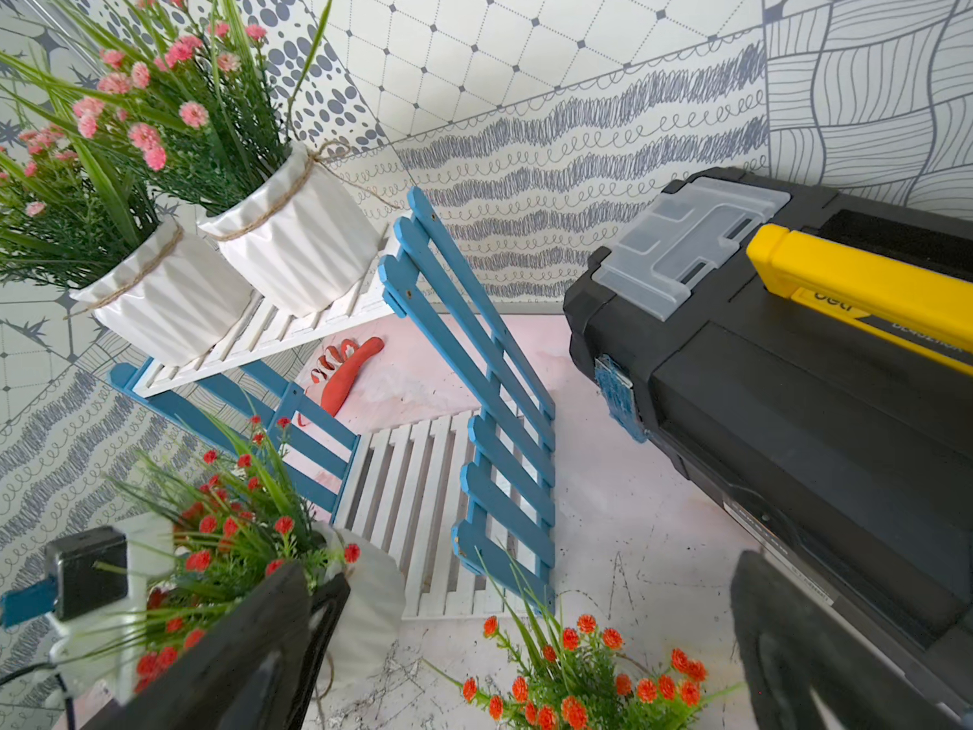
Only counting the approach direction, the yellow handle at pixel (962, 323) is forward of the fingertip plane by 3.8 inches.
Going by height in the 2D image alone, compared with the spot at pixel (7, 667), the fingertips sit higher.
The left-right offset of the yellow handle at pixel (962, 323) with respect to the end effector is 7.0 inches right.
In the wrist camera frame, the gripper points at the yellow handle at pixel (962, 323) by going up.
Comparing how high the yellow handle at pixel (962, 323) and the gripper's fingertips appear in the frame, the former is higher.
